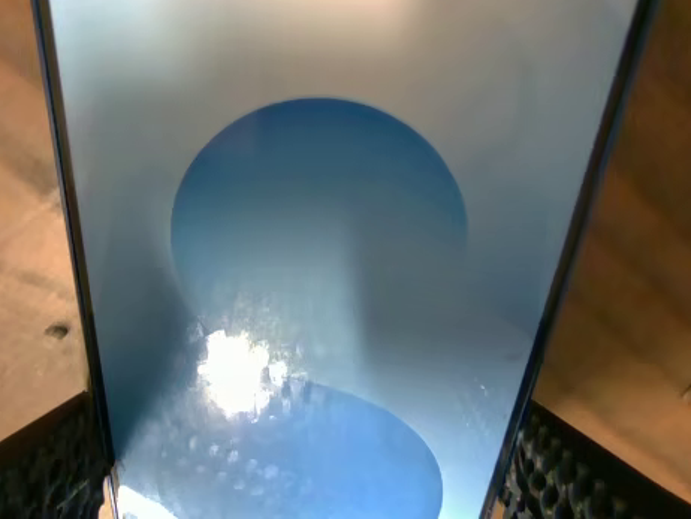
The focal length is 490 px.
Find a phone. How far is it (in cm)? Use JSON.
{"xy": [332, 138], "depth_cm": 7.3}
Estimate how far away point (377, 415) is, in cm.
9.1
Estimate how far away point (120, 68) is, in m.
0.071
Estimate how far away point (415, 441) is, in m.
0.093
